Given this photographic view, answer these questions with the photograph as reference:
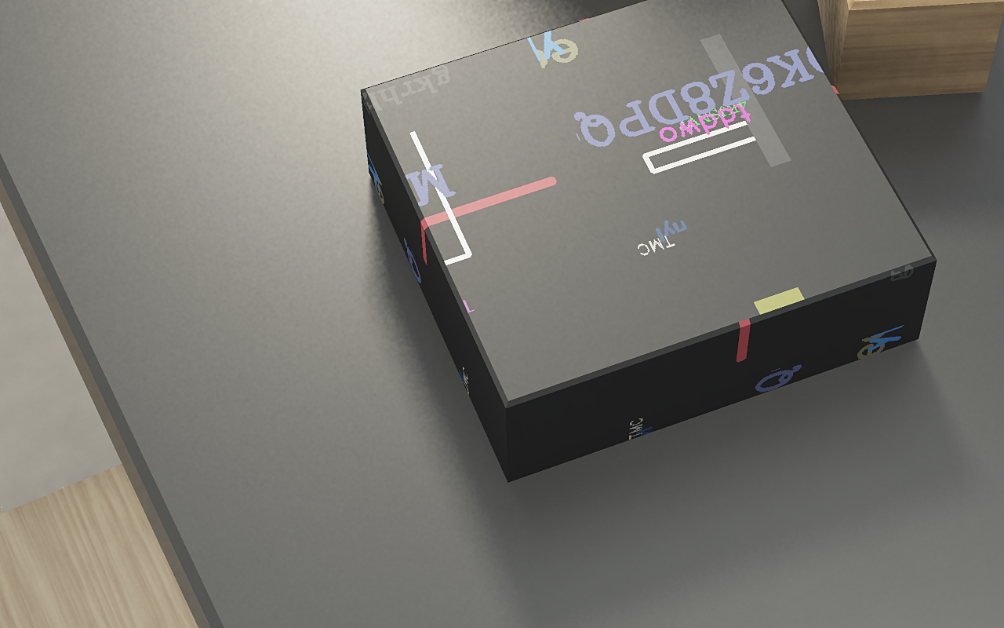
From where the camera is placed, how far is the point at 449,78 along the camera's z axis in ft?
1.559

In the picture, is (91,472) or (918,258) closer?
(918,258)

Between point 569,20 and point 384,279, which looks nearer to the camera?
point 384,279

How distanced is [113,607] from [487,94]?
0.951 m

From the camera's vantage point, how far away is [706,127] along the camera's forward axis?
0.468 m

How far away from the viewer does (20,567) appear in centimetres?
139.2

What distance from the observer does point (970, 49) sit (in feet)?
1.620

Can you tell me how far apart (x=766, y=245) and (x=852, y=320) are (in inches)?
0.86

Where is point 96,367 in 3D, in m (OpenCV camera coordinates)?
(-0.078, 0.010, 0.475)

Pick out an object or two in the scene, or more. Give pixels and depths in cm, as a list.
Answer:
- box (642,222): 45.6 cm

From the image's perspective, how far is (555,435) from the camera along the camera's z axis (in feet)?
1.478

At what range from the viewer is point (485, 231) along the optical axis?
1.495 ft

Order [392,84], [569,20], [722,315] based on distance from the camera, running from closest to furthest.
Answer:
[722,315] → [392,84] → [569,20]

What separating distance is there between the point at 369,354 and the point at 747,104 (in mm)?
87

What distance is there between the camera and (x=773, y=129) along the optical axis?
46.7cm

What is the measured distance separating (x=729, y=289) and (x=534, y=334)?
3.6 centimetres

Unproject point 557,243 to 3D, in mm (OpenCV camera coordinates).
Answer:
(10, -13, 454)

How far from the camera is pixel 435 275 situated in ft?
1.513
